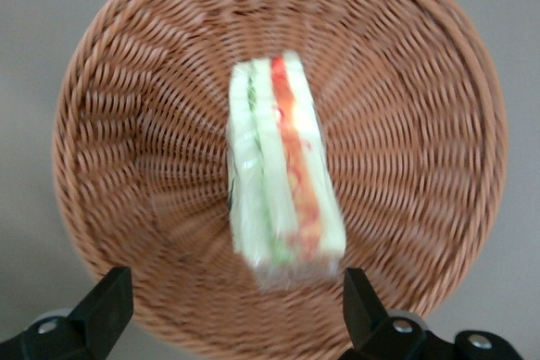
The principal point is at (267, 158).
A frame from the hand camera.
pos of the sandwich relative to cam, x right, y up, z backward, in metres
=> 0.008, -0.007, -0.181
